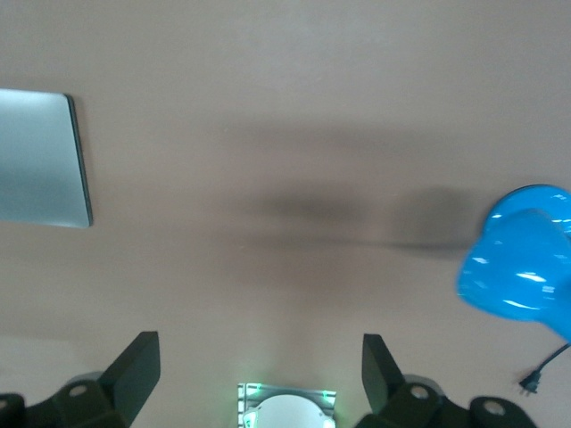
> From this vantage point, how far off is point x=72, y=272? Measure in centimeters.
62 centimeters
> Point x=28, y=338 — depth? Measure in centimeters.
68 centimeters
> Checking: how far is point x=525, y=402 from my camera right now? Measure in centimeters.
66 centimeters
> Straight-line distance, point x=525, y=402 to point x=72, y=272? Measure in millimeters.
884 millimeters
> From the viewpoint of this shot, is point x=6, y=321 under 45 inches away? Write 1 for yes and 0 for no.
1
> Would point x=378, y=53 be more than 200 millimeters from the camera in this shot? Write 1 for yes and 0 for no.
1
